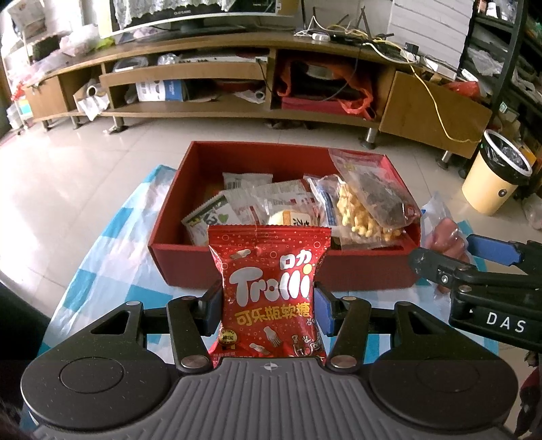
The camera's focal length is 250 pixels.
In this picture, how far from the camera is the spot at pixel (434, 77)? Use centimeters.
The scene depth at the spot at pixel (434, 77) is 58.2 cm.
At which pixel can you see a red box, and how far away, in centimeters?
(186, 266), 21.8 cm
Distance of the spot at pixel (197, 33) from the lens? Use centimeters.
The distance from the camera to the spot at pixel (197, 33) is 71.6 cm.
